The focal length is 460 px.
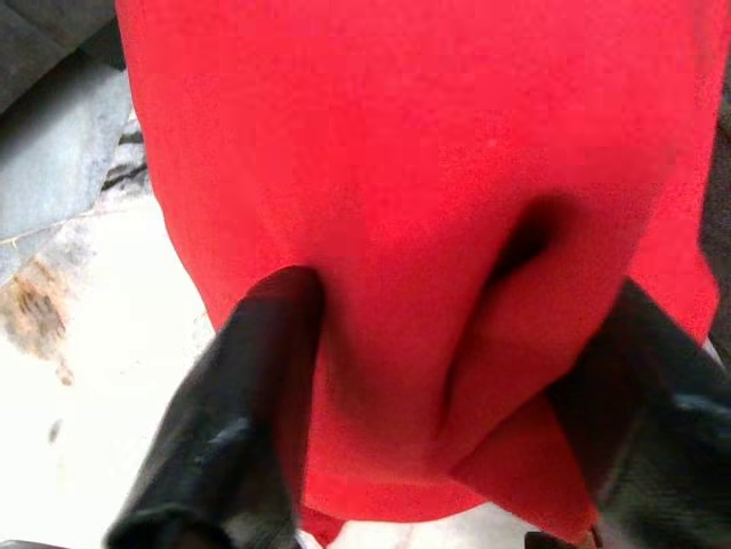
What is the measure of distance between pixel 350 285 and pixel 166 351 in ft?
1.92

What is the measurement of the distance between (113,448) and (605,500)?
0.66m

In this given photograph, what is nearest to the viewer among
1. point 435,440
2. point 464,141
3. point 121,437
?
point 464,141

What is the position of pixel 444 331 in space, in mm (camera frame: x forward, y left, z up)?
(71, -12, -9)

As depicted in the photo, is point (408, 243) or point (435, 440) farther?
point (435, 440)

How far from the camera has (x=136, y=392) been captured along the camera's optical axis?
59.4 cm

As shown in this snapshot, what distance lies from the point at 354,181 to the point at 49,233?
2.611ft

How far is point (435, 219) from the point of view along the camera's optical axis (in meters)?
0.06

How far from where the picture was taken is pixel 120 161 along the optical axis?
0.69 m

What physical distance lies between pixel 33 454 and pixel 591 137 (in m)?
0.79

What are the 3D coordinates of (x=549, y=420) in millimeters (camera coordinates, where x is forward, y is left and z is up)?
(71, -28, -23)

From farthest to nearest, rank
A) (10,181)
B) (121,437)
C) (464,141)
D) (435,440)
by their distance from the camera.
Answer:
(10,181) > (121,437) > (435,440) > (464,141)

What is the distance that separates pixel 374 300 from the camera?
0.07m

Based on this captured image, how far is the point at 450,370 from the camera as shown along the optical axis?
7.5 centimetres

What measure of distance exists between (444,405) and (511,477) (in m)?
0.02

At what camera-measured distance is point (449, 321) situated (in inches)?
2.74

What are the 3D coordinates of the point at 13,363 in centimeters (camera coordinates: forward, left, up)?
(67.0, 51.4, -13.6)

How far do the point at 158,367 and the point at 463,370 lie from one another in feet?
1.97

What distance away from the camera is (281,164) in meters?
0.09

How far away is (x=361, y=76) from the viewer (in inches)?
2.49

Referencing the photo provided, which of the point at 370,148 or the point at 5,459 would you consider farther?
the point at 5,459

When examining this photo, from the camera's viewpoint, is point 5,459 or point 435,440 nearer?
point 435,440

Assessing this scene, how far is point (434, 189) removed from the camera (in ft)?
0.20
